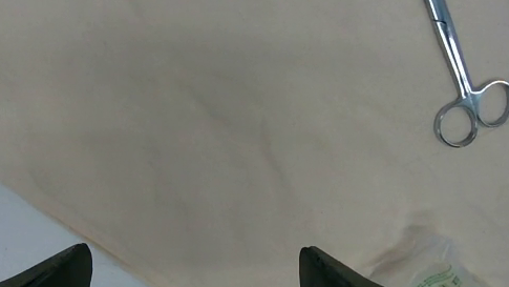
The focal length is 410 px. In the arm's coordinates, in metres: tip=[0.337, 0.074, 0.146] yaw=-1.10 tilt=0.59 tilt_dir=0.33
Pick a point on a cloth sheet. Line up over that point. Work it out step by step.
Cloth sheet: at (219, 111)
Going straight down, the gripper lands at: (186, 175)
Error right in the image ≈ 0.020 m
Error up in the image ≈ 0.040 m
Image right, in the arm's axes = (cos(yaw), sin(yaw)) = (cos(-1.10), sin(-1.10)) = (0.454, -0.891)
Image up, in the arm's axes = (-sin(yaw), cos(yaw)) = (0.891, 0.454)
Move = error right × image right + error up × image up = 0.020 × (0.454, -0.891) + 0.040 × (0.891, 0.454) = (0.045, 0.000) m
Target = tip + move = (0.337, 0.074) + (0.045, 0.000) = (0.382, 0.074) m
Length of the move = √(0.045² + 0.000²) = 0.045 m
Lined up before moving (within 0.02 m)? 0.045 ≥ 0.02, so no
